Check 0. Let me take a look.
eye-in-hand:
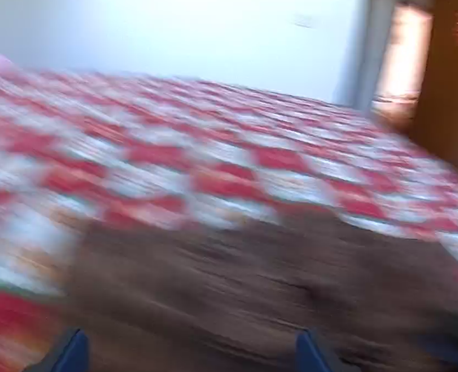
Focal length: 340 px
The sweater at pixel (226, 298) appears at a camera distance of 218 millimeters.
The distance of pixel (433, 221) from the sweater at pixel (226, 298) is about 416 millimeters.
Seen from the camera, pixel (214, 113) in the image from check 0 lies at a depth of 777 millimeters.
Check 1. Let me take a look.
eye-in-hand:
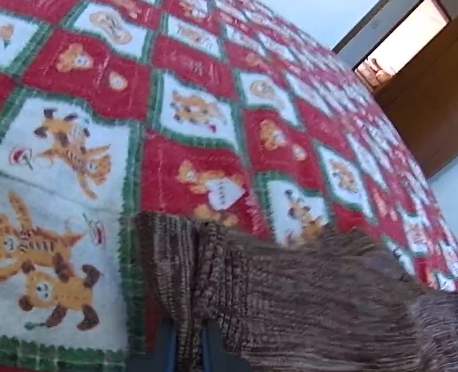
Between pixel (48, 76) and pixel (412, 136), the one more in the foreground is pixel (48, 76).
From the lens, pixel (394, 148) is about 746 millimeters away.
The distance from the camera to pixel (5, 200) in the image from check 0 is 299 millimeters.
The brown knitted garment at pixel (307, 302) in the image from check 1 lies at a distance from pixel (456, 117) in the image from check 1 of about 2579 millimeters.
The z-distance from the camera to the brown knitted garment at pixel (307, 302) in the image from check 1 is 176 millimeters.
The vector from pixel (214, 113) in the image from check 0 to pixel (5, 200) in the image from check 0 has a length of 550 millimeters.
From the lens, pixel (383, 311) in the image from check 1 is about 213 millimeters away.
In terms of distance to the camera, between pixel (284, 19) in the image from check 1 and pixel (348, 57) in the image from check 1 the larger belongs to pixel (348, 57) in the image from check 1.
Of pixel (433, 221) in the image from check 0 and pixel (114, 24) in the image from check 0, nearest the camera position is pixel (433, 221) in the image from check 0.
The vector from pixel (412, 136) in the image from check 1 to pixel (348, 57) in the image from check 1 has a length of 1947 millimeters.
